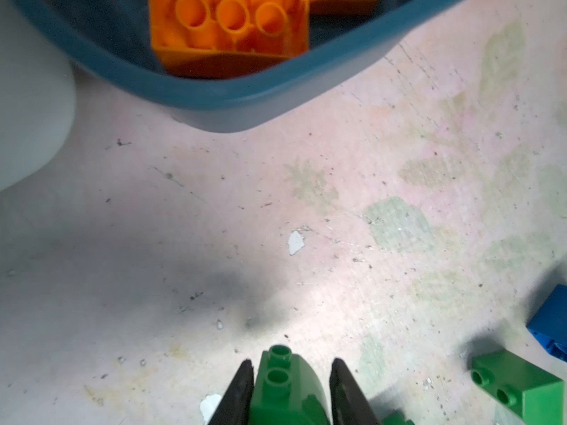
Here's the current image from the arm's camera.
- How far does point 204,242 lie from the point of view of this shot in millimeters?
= 128
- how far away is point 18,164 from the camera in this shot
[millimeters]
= 103
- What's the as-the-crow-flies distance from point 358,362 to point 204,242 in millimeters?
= 115
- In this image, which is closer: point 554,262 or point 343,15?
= point 343,15
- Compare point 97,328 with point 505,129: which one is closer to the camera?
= point 97,328
